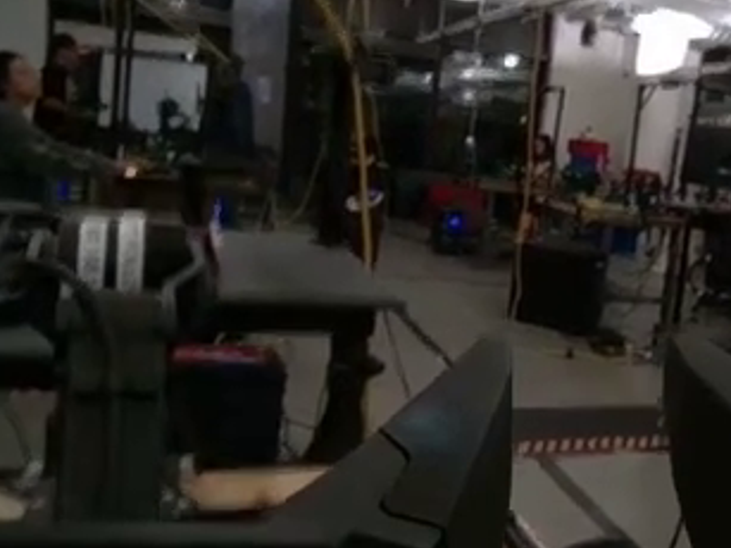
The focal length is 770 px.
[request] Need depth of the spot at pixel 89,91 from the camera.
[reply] 5.41 m
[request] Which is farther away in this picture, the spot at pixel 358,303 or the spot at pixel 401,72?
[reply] The spot at pixel 401,72
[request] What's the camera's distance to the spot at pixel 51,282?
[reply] 0.43 m
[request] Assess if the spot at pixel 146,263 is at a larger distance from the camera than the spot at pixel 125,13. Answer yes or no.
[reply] No
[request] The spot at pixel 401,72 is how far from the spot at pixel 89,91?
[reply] 2.09 m
